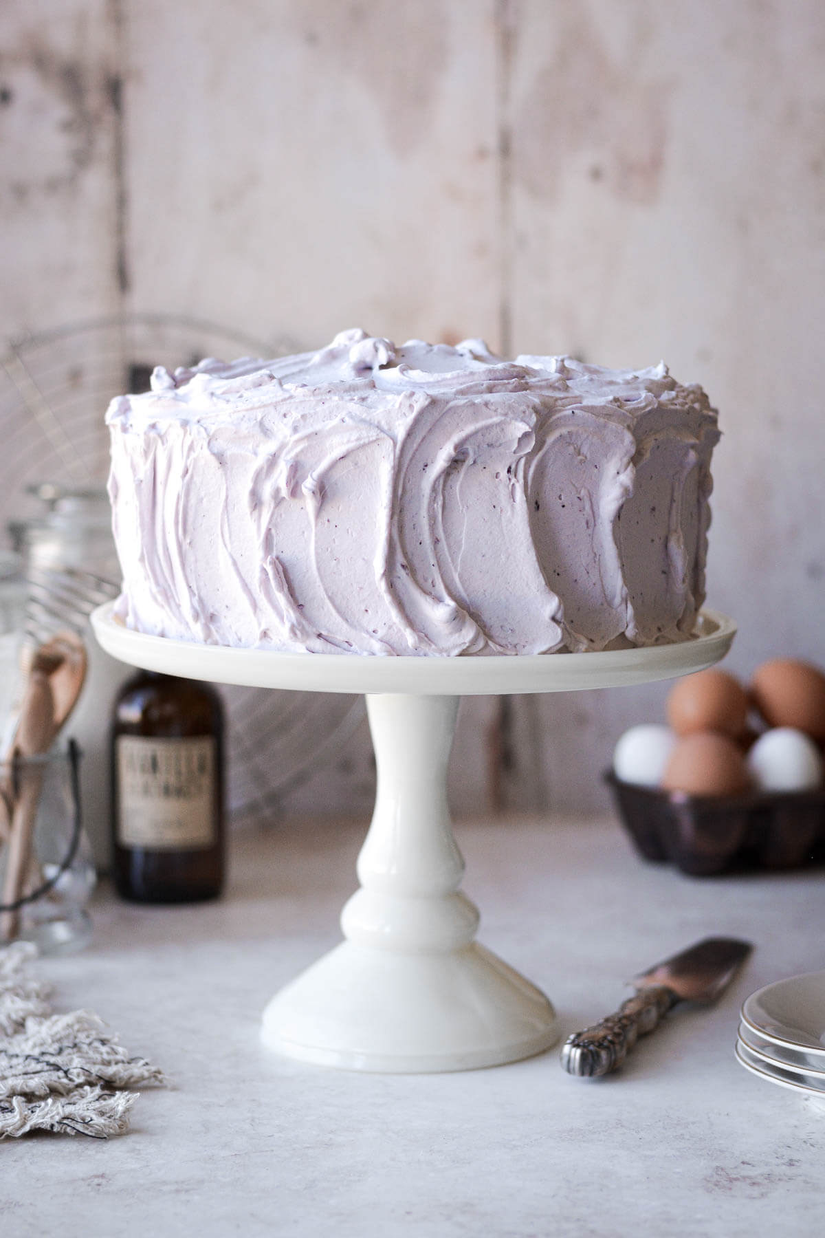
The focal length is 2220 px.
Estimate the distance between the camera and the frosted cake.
About 0.767 meters
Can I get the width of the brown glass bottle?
About 0.050 meters
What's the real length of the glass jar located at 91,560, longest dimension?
About 0.181 meters
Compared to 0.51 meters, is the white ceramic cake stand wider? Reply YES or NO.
NO
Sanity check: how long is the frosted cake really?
About 0.208 meters
